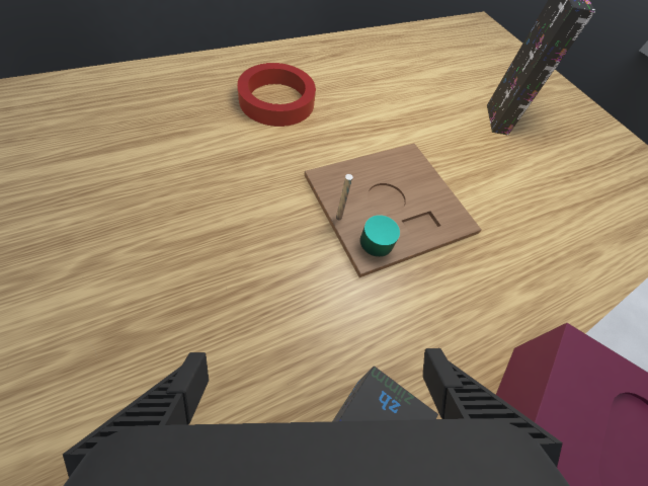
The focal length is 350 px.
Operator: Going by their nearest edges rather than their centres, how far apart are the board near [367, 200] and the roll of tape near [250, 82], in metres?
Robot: 0.087 metres
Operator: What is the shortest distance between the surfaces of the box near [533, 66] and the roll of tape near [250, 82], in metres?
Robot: 0.257 metres
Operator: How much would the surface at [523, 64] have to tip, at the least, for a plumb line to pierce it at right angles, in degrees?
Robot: 90°
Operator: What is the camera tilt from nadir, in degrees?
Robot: 32°
